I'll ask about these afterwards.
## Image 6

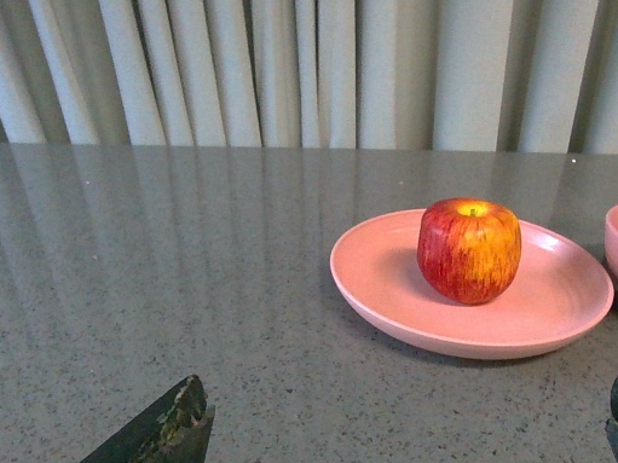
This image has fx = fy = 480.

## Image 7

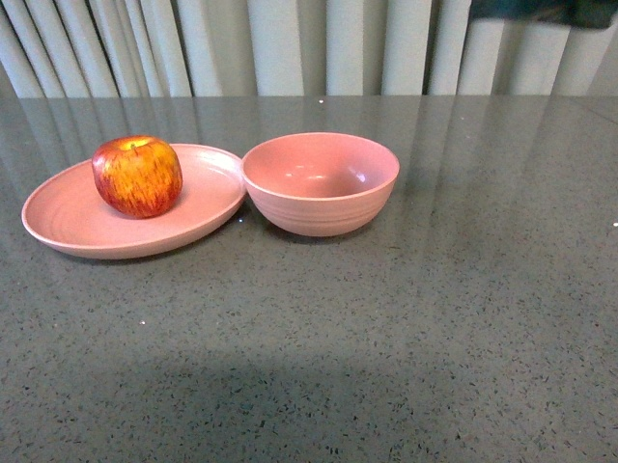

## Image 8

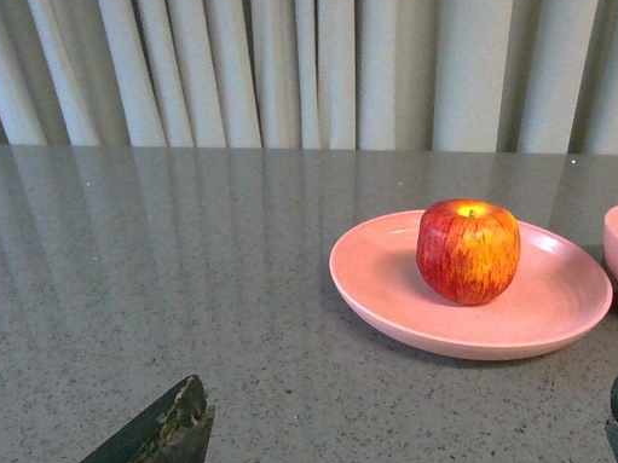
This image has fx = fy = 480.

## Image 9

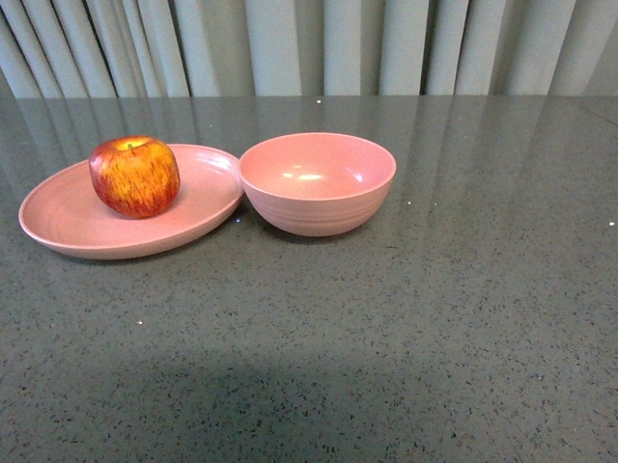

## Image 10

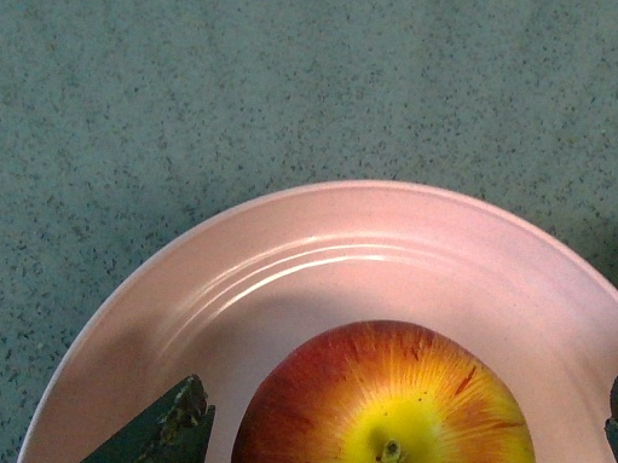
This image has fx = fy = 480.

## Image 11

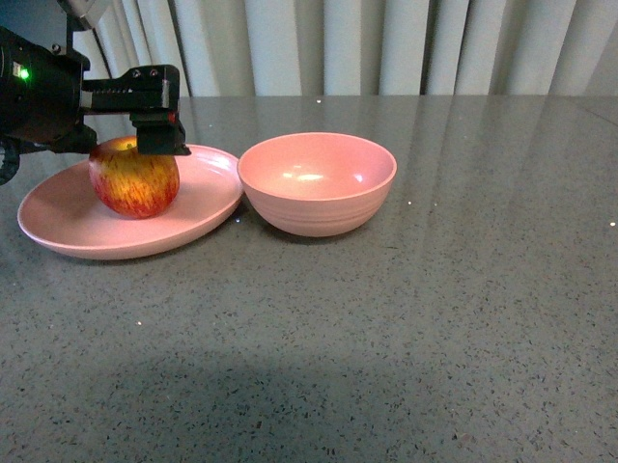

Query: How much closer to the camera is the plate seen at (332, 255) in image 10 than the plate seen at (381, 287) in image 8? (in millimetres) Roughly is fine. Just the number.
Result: 170
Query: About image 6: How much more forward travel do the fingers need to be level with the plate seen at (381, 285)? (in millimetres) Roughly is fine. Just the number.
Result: 224
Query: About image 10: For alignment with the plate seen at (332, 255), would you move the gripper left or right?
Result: left
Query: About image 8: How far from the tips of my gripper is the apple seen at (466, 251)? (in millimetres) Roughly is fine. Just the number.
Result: 203
